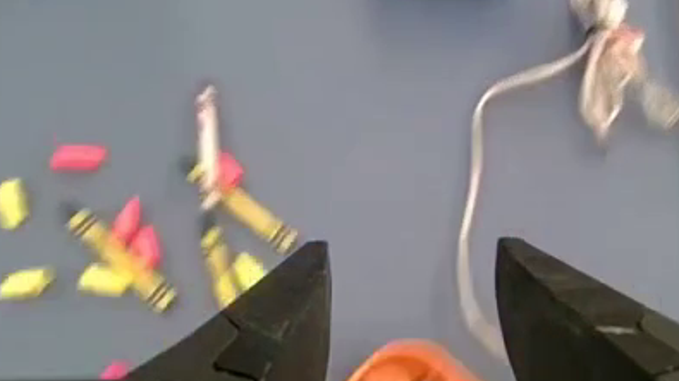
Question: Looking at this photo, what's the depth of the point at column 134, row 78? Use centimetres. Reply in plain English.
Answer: It's 36.7 centimeters away.

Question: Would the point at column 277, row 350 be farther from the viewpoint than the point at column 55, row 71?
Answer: No.

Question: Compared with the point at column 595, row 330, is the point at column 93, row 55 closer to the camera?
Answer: No.

